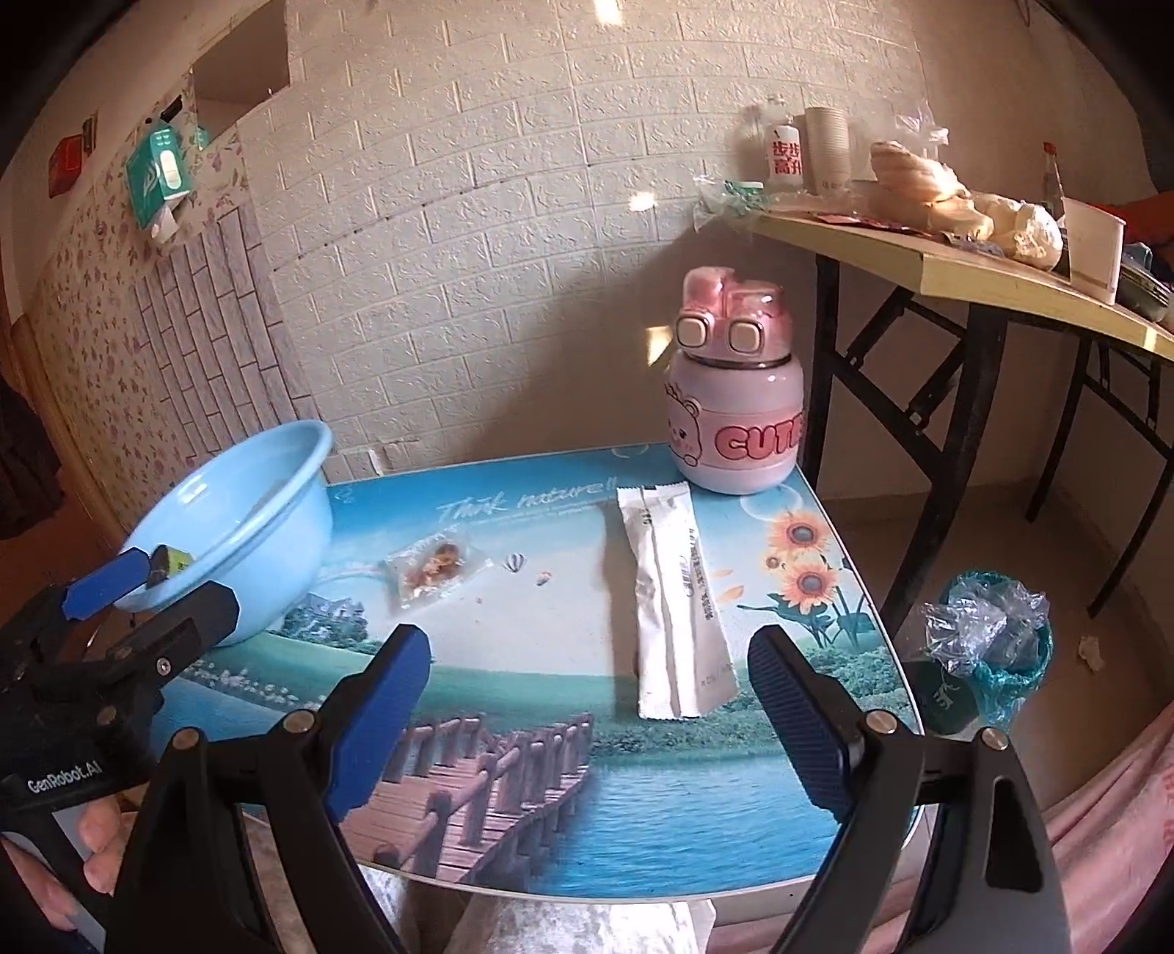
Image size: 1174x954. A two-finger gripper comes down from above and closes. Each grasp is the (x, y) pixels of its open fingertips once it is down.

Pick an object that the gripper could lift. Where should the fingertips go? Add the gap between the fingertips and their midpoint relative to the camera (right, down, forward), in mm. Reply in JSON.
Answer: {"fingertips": [[393, 594], [490, 547]], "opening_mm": 80, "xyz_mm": [-105, 48, 307]}

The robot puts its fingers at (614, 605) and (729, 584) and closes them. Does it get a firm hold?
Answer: Yes

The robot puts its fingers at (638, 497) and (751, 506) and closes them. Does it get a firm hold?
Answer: No

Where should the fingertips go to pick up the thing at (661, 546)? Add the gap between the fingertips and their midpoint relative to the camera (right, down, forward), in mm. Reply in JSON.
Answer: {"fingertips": [[619, 589], [724, 575]], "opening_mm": 65, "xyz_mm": [51, 48, 266]}

